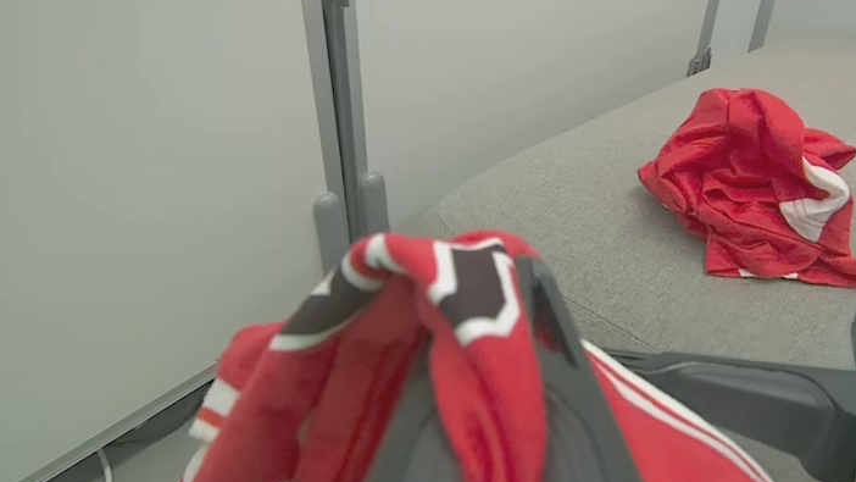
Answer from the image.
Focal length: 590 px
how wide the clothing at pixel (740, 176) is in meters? The span of the clothing at pixel (740, 176) from edge to edge is 0.169 m.
